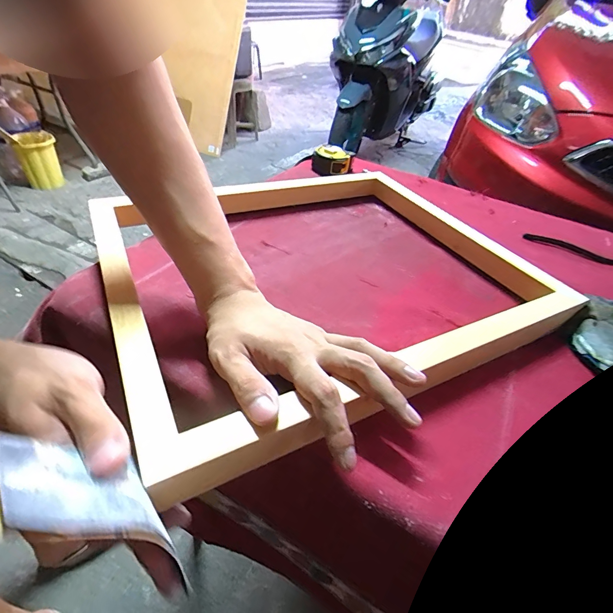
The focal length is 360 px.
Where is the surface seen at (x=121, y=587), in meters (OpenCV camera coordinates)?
(-0.387, 0.586, 0.744)

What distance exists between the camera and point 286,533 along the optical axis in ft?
1.04

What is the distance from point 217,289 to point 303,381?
10.9 centimetres

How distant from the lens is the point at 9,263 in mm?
1511

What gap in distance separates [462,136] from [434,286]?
1.32 metres

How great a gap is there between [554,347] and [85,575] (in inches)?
38.30

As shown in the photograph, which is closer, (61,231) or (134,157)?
(134,157)

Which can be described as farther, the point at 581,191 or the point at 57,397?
the point at 581,191

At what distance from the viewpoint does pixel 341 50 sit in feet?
7.63

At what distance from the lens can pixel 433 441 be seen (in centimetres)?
26.0

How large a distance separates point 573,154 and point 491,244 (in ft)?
3.08

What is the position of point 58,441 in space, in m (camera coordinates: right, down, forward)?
(-0.130, 0.071, 0.186)

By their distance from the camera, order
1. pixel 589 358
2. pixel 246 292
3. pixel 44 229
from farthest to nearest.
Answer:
pixel 44 229 > pixel 589 358 > pixel 246 292

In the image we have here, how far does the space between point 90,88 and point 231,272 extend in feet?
0.54

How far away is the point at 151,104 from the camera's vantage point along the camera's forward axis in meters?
0.27

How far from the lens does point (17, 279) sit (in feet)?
4.78

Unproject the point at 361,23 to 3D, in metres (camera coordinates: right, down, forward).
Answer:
(0.337, -1.748, 2.199)

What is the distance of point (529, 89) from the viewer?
1194mm

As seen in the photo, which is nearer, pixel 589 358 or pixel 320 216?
pixel 589 358

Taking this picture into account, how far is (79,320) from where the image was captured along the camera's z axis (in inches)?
12.63

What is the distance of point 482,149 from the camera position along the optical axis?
1.28 meters

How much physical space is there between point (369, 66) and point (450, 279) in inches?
89.61

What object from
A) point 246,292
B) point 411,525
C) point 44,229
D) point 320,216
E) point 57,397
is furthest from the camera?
point 44,229
